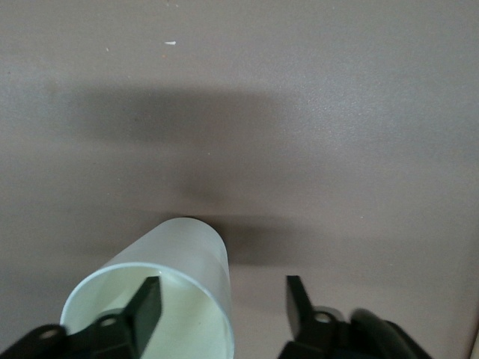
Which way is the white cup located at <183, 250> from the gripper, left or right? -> Left for the white cup located at <183, 250>.
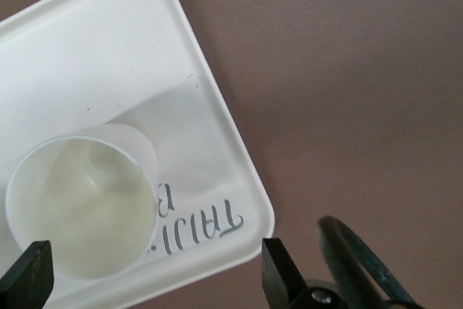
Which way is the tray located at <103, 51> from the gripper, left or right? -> Left for the tray located at <103, 51>.
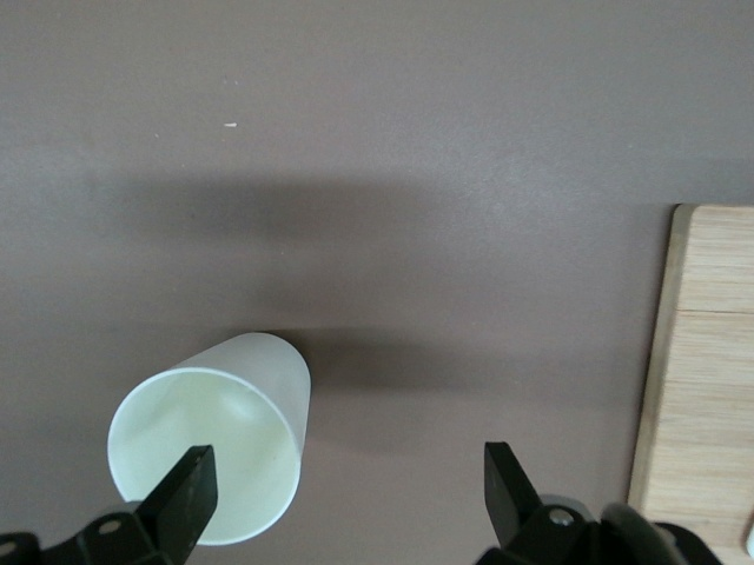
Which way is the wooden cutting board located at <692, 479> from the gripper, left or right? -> Right for the wooden cutting board located at <692, 479>.
